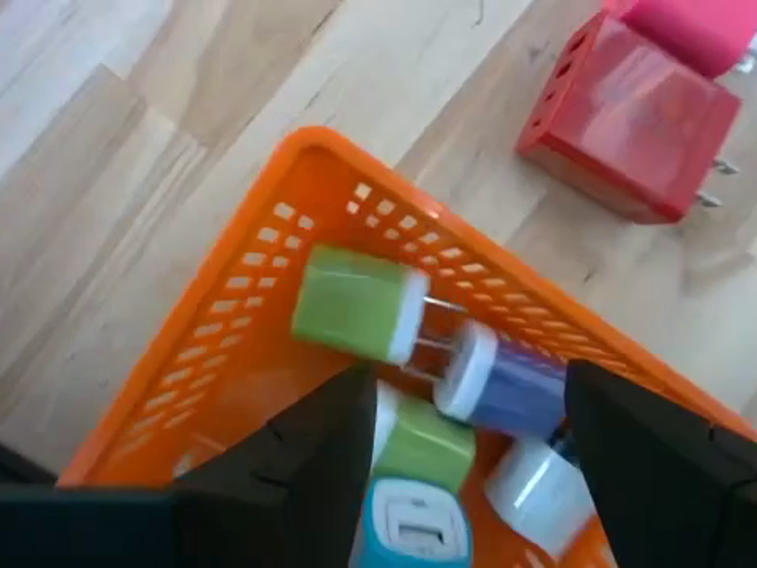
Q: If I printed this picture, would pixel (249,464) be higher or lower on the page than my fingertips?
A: Pixel (249,464) is lower in the picture.
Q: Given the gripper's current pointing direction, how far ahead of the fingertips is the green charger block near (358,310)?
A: Looks like 1.6 in.
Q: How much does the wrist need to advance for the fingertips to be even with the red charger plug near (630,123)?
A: Something like 2.6 in.
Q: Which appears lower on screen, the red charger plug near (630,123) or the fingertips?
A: The fingertips are lower in the picture.
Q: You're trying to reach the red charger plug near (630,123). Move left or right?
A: I'm going with right.
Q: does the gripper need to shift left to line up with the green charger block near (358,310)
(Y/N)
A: Y
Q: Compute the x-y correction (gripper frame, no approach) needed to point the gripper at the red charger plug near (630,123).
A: Go 2.0 in right and 2.0 in up.
